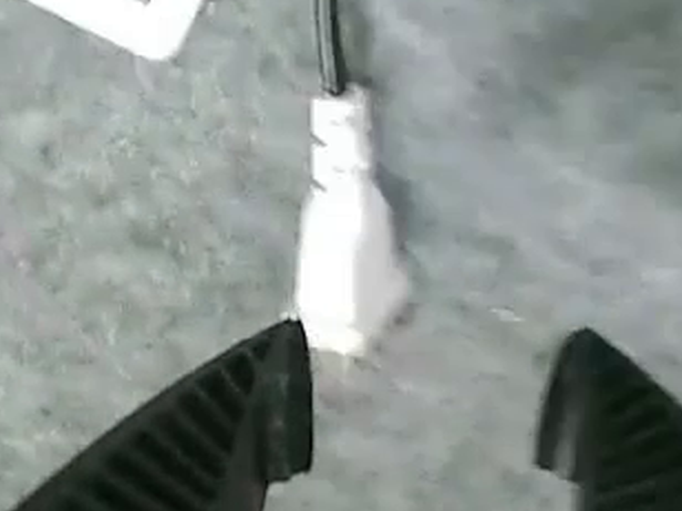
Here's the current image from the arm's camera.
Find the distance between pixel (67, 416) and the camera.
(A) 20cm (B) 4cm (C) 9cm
A
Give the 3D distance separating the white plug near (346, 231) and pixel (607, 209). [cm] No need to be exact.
4cm
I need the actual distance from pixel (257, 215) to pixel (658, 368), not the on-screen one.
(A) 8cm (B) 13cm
A
